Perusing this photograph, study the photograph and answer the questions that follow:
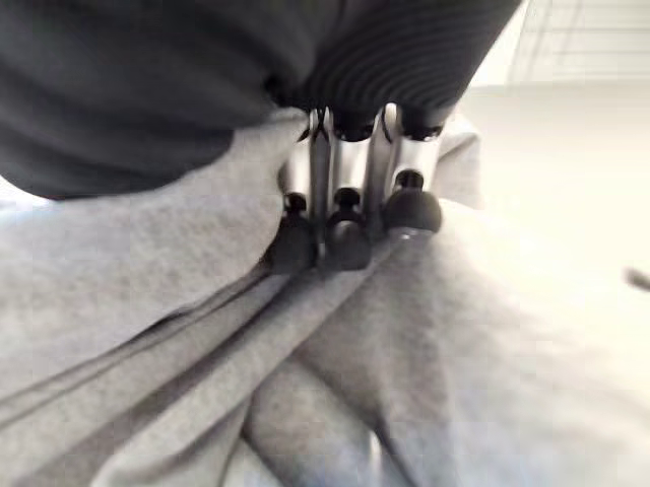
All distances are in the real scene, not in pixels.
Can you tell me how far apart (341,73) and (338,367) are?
0.252 feet

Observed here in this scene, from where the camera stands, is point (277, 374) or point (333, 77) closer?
point (333, 77)

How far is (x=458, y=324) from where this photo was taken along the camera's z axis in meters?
0.087

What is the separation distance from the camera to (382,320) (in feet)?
0.319

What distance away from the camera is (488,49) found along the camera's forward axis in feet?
0.215

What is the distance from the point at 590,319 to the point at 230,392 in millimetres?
89

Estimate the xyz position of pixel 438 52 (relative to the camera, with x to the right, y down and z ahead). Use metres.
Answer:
(0.025, -0.040, 0.063)

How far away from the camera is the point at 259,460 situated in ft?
0.260

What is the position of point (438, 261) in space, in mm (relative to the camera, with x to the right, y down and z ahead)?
(39, 1, 97)

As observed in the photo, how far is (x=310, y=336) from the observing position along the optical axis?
101 millimetres

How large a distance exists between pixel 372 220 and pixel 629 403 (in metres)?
0.074

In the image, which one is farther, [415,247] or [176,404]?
[415,247]

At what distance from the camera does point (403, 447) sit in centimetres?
8.0

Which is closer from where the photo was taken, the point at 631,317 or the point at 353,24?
the point at 353,24

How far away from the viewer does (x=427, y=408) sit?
0.271ft

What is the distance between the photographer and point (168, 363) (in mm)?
71

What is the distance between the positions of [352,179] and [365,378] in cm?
5.9

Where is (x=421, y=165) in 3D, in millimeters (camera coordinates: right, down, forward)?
(33, -28, 95)

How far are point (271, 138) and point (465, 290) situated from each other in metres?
0.066

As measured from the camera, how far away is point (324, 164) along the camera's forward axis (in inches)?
3.89

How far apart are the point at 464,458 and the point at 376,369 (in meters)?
0.028
